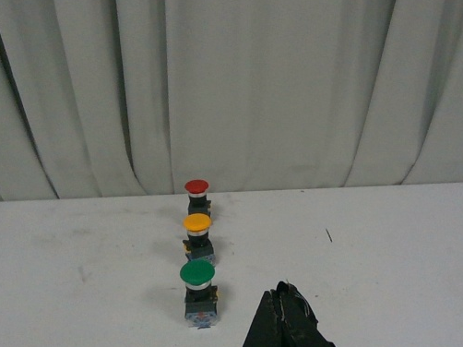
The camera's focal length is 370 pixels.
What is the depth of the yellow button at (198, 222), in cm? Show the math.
Actual size ≈ 3.6 cm
Edges: (184, 222), (210, 222)
Size in the image = 210 - 184 = 26 px
Distance from the camera = focal length * actual size / size in the image = 370 * 3.6 / 26 = 51.2 cm
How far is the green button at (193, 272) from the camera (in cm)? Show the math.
Actual size ≈ 3.7 cm
Edges: (180, 272), (214, 272)
Size in the image = 214 - 180 = 34 px
Distance from the camera = focal length * actual size / size in the image = 370 * 3.7 / 34 = 40.3 cm
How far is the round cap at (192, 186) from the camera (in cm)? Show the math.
Actual size ≈ 3.6 cm
Edges: (184, 186), (207, 186)
Size in the image = 207 - 184 = 23 px
Distance from the camera = focal length * actual size / size in the image = 370 * 3.6 / 23 = 57.9 cm
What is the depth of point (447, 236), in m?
0.578
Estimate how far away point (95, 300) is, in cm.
47.6
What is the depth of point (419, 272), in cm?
50.8
